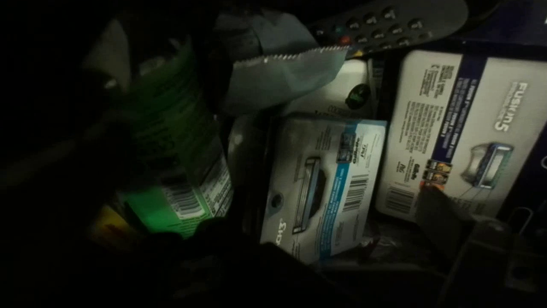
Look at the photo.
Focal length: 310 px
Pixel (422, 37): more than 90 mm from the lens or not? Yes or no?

Yes.

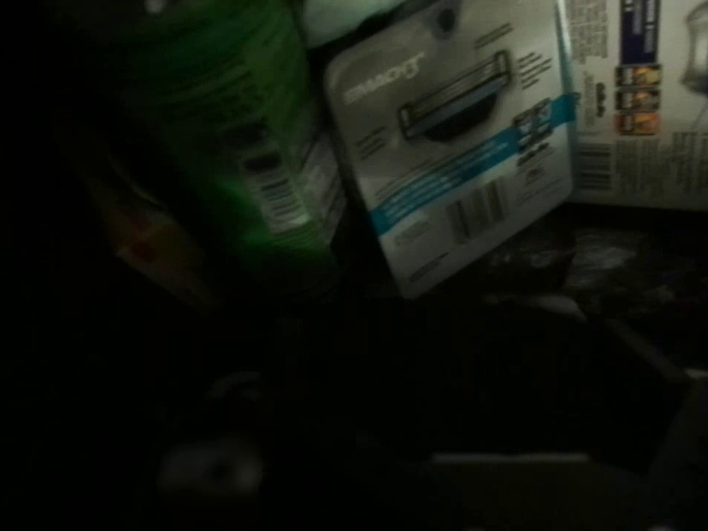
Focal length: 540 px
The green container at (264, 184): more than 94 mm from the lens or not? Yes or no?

Yes.

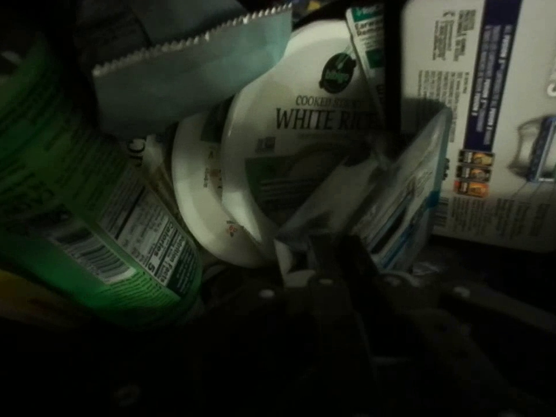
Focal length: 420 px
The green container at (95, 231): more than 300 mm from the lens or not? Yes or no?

No.

